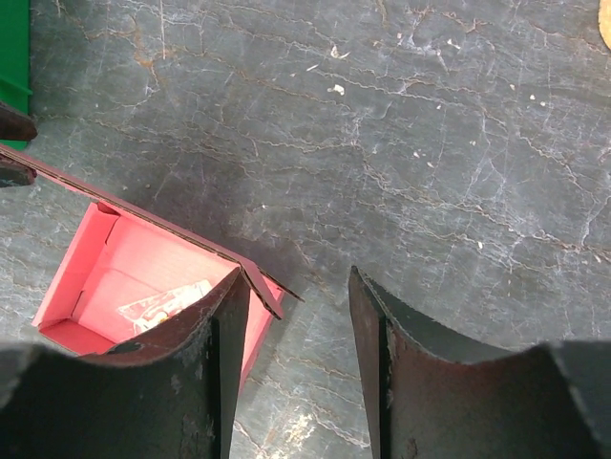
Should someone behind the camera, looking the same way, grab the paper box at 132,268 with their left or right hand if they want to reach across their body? right
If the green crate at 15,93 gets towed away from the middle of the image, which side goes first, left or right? left
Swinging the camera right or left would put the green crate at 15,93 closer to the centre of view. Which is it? left
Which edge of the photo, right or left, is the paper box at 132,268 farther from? right
